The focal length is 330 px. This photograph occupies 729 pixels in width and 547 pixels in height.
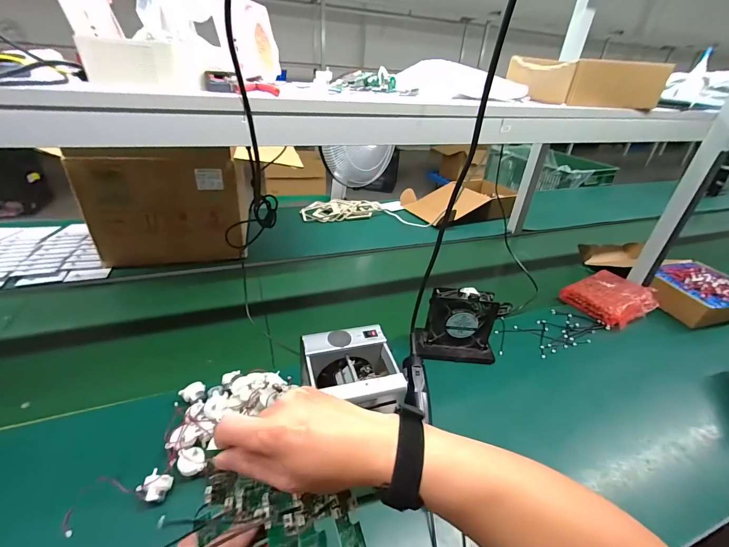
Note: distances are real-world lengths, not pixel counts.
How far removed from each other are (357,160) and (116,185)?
2.611ft

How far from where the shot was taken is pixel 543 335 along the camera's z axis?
2.427 feet

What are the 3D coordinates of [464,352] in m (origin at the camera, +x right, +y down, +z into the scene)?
(0.199, 0.158, 0.663)

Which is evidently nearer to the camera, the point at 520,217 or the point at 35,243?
the point at 35,243

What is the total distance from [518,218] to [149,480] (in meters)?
1.220

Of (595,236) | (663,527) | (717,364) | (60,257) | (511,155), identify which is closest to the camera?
(663,527)

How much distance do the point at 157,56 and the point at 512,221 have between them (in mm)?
1150

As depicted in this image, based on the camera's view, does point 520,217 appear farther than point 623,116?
Yes

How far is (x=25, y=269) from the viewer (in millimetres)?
804

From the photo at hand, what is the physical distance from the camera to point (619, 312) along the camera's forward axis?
774 millimetres

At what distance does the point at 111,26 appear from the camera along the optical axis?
0.556 meters

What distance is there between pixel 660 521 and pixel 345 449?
51.9cm

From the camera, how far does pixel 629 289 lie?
806 mm

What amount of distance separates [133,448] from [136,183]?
571 mm

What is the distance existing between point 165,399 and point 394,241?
870 mm

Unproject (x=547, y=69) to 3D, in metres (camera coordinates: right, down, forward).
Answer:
(0.325, -0.364, 0.593)

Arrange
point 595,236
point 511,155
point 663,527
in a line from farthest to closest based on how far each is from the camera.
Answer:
point 511,155 > point 595,236 > point 663,527

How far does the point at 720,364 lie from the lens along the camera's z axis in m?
0.703

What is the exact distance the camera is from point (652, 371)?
0.686 m

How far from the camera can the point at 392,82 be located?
0.612 metres

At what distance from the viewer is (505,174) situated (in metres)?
2.235

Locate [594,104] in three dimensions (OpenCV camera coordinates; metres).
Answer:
(0.420, -0.309, 0.606)

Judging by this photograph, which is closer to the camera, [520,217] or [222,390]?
[222,390]
